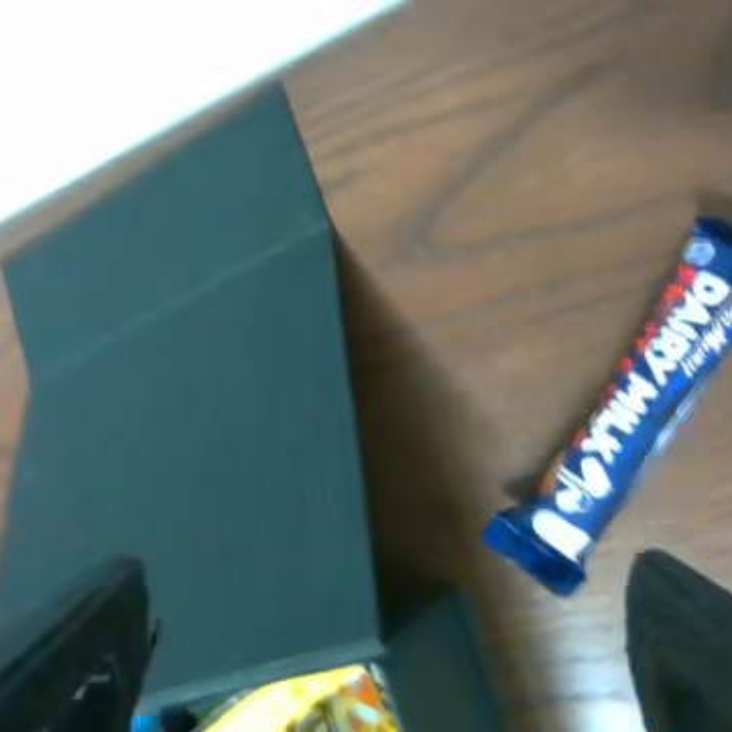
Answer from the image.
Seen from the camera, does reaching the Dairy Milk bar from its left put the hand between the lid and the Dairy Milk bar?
yes

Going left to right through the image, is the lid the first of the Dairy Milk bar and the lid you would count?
yes

